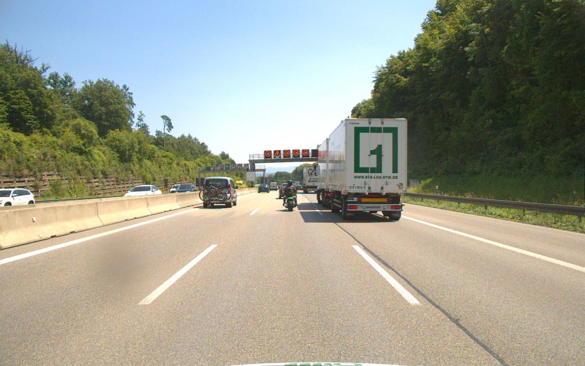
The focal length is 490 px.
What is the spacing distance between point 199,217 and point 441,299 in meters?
16.7

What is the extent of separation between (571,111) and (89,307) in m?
32.8

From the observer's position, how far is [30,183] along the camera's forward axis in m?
56.5

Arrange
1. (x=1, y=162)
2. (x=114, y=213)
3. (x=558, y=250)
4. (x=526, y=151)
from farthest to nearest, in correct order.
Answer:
(x=1, y=162), (x=526, y=151), (x=114, y=213), (x=558, y=250)

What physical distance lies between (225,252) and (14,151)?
53.1 meters

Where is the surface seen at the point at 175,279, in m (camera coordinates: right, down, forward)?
(-1.94, 1.50, 7.78)

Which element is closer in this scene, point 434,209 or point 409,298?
point 409,298

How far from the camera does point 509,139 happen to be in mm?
38008

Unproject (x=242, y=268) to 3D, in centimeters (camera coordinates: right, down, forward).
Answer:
(-98, 152, 888)

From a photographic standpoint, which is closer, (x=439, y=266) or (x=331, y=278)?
(x=331, y=278)

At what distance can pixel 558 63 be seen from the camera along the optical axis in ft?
104

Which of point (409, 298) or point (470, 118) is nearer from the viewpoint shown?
point (409, 298)

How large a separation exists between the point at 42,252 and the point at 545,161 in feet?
89.7

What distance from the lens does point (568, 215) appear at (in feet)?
59.0

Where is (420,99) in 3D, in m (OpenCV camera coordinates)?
(16.92, -10.44, 67.31)

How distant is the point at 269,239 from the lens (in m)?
13.4

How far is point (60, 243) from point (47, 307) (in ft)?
23.1

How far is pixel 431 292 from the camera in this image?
693cm

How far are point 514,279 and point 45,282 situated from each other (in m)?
7.35

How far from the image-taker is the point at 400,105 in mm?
79923

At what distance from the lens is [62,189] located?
63390 mm

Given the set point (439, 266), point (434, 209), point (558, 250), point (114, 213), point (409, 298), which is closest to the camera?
point (409, 298)

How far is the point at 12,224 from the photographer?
11.7 metres
